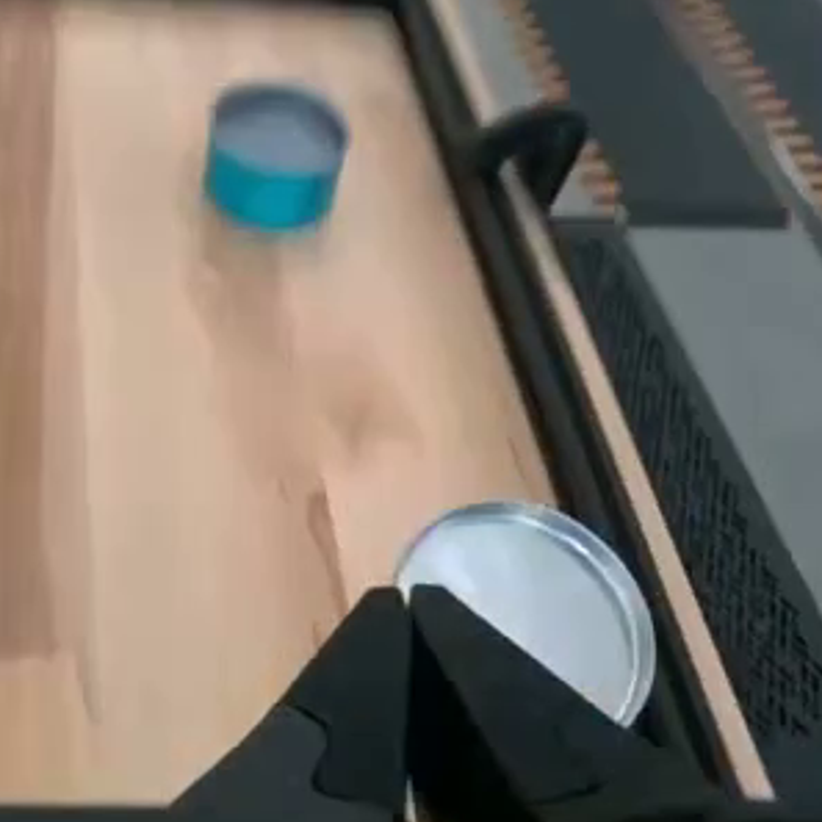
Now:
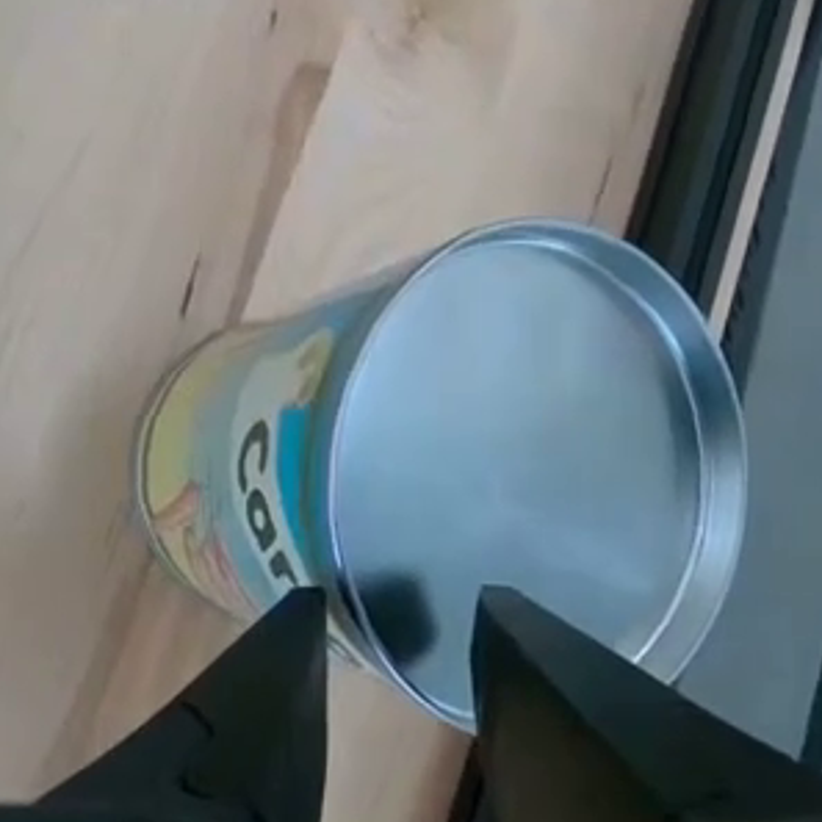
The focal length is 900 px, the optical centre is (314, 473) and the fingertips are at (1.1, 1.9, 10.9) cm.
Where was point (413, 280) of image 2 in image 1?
[410, 558]
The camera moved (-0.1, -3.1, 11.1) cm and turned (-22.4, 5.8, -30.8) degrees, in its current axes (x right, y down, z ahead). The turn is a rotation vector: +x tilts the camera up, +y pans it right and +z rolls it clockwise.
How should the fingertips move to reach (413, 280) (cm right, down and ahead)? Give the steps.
Match in image 1: (410, 558)
Lens distortion: small
With the camera's turn undone = (410, 558) rotated by (22.4, -5.8, 30.8) degrees = (360, 230)
Parallax in x = 360 - 413 = -53 px
Pixels from centre = 360 - 314 = 46 px
Depth = (focal length × move right - pixels from centre × move ahead) / parallax = (900 × (-0.1) - 46 × 11.1) / (-53) = (-90 - 510.6) / (-53) = -600.6 / (-53) = 11.3 cm
Right of the camera = (x - centre x) × depth / focal length = (413 - 314) × 11.3 / 900 = 1.2 cm
Down from the camera = (y - centre y) × depth / focal length = (280 - 473) × 11.3 / 900 = -2.4 cm
Offset = (right, down, depth) - fingertips = (1.2, -2.4, 11.3) - (1.1, 1.9, 10.9) = (0.1, -4.3, 0.4) cm
Between the fingers? no
